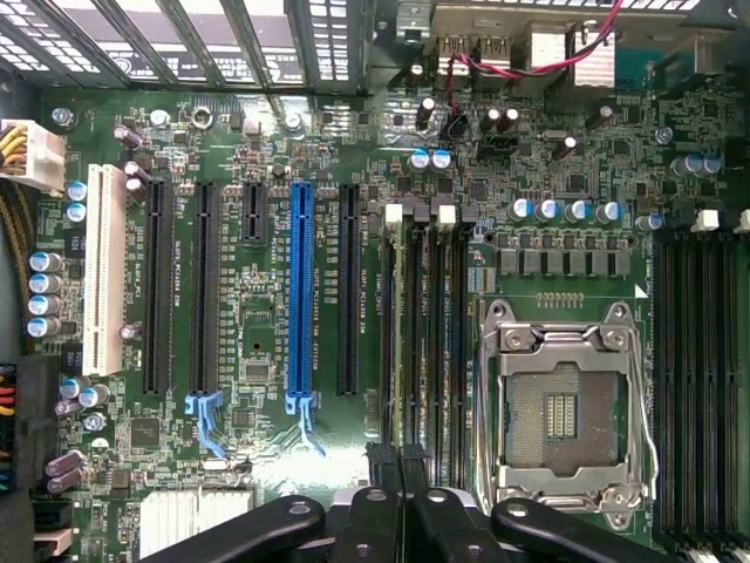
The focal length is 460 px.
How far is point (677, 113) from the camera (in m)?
0.214
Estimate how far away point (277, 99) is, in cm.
20.5
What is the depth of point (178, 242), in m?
0.200
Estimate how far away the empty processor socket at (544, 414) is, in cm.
20.9
